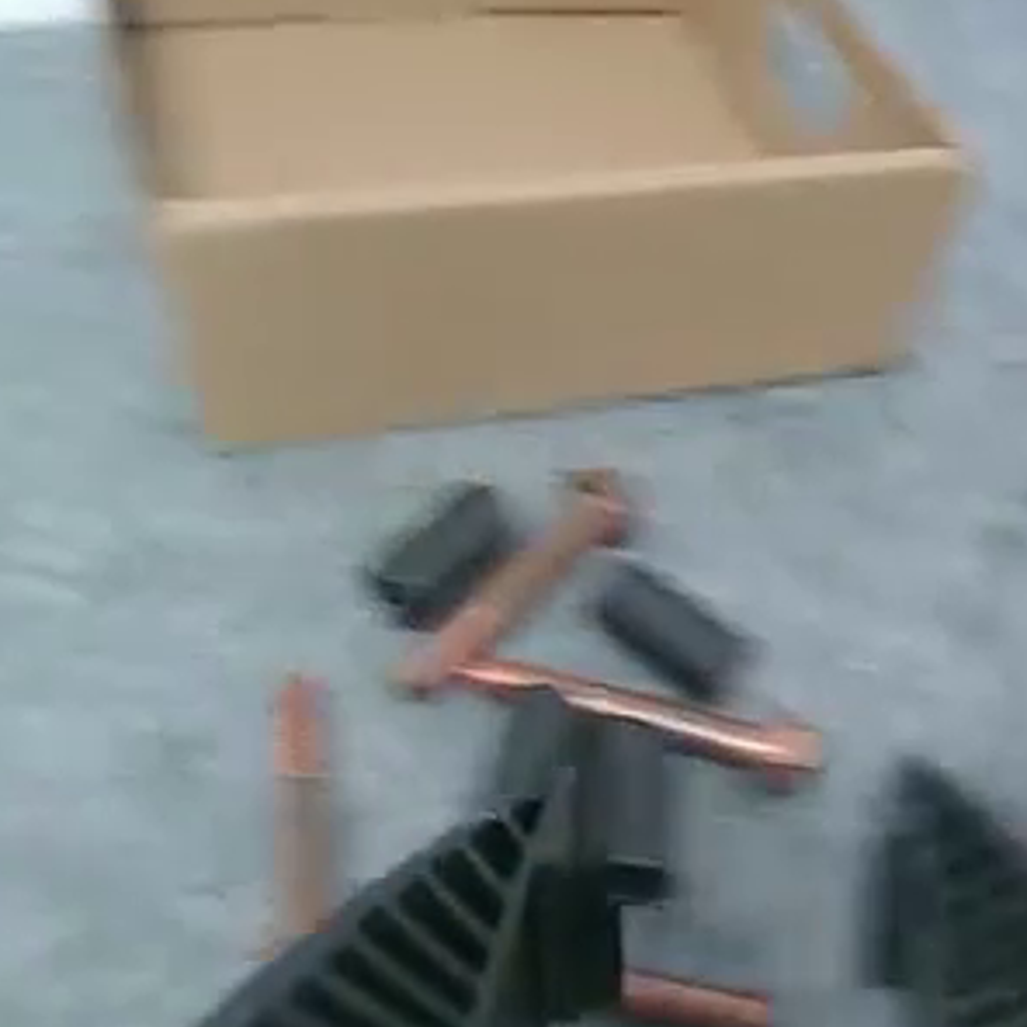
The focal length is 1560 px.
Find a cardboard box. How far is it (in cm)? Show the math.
Location: (515, 126)
Edge pixels: (131, 134), (868, 41)
Size in the image = √((868 - 131)² + (134 - 41)²) = 743 px
Actual size ≈ 20.5 cm
Depth = focal length · actual size / size in the image = 1560 · 20.5 / 743 = 43.0 cm
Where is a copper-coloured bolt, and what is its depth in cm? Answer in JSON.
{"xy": [723, 1014], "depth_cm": 28.8}
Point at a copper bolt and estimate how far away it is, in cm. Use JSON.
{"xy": [591, 518], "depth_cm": 35.9}
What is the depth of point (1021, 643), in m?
0.37
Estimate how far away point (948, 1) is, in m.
0.58
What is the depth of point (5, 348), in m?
0.38
